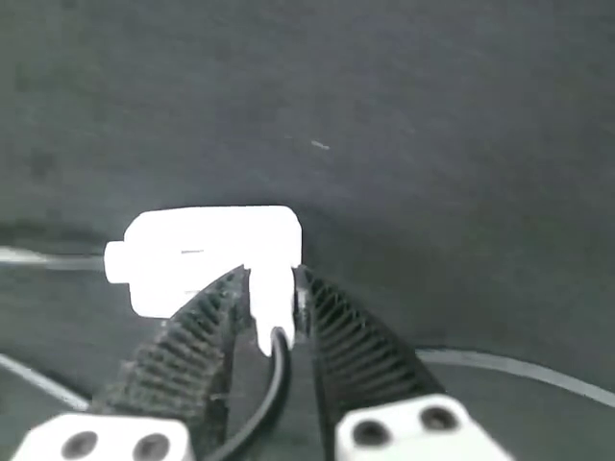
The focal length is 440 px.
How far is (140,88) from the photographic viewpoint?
0.126 metres

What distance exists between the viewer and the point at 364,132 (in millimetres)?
133

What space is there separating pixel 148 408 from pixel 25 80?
99 millimetres

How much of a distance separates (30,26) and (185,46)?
4.2cm

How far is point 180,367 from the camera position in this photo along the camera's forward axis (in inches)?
3.55

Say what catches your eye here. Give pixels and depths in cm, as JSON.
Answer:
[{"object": "white two-prong plug", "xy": [272, 311], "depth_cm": 12.1}, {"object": "white outlet socket", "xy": [206, 255], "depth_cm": 13.3}]

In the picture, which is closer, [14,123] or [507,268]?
[14,123]

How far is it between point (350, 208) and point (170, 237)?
5.7cm

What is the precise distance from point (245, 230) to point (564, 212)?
0.105 m

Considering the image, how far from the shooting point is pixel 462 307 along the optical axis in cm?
15.2

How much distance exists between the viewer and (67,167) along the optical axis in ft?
0.428

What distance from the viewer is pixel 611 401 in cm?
16.7

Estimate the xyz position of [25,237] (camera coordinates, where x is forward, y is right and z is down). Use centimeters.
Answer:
(13.5, -8.5, 0.4)

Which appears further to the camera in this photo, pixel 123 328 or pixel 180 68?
pixel 123 328

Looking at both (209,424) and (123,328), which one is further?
(123,328)

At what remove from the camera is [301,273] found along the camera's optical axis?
127mm

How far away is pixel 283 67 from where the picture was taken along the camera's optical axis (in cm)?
12.6

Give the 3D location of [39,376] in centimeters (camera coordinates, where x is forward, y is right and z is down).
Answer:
(14.9, -8.9, 5.2)
